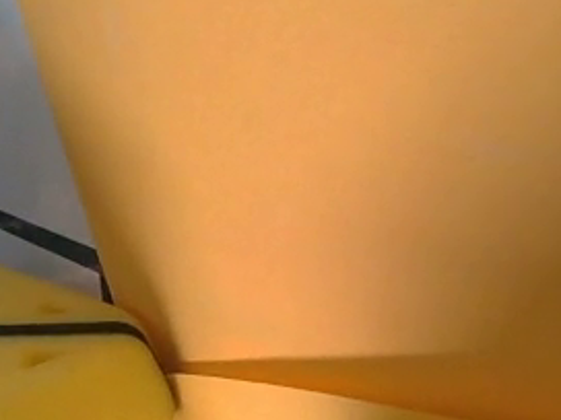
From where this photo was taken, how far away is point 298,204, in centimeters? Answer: 9.0 cm
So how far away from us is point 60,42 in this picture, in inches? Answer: 4.9 in
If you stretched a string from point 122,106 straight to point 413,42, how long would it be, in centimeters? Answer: 5.3 cm
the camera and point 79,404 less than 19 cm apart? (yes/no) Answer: yes
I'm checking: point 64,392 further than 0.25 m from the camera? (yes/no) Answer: no
